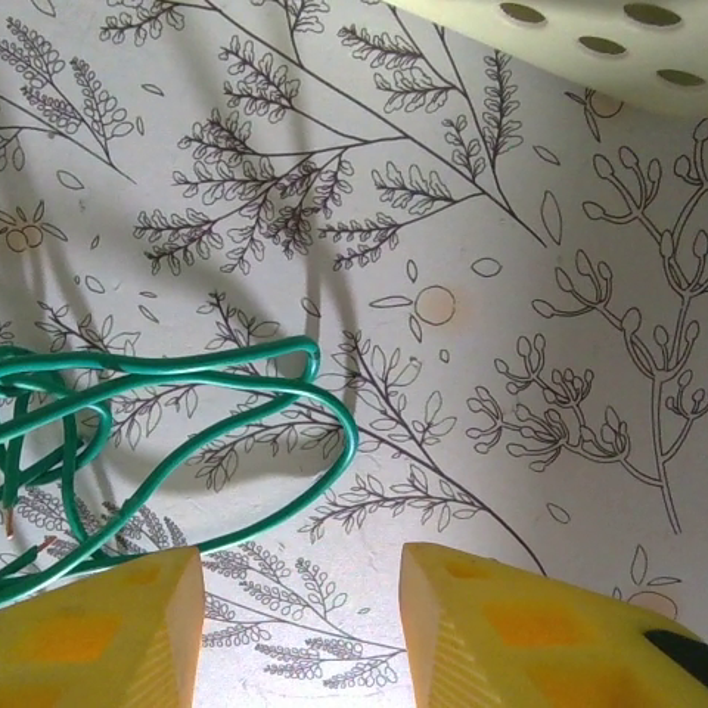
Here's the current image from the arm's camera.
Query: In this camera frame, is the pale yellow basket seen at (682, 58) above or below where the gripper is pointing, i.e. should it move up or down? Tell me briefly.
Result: Go up to aim at the pale yellow basket seen at (682, 58).
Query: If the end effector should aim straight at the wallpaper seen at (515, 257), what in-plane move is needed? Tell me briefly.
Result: Correction is 48 mm to the right and 38 mm up.
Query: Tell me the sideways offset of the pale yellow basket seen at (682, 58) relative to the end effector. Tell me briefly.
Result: 60 mm to the right, approximately.
